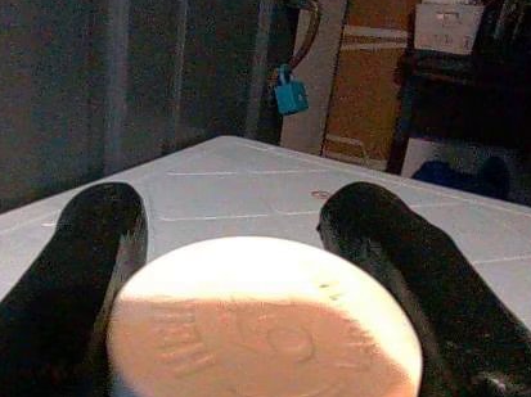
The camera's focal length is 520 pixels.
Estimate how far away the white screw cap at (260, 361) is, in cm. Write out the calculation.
Real span ~ 3.7 cm
Opposite edges: (109, 361), (422, 361)
Span in pixels = 422 - 109 = 313 px
Depth = focal length * real span / span in pixels = 520 * 3.7 / 313 = 6.1 cm
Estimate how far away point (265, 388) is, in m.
0.058
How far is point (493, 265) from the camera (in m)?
0.409
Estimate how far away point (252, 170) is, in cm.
56.8
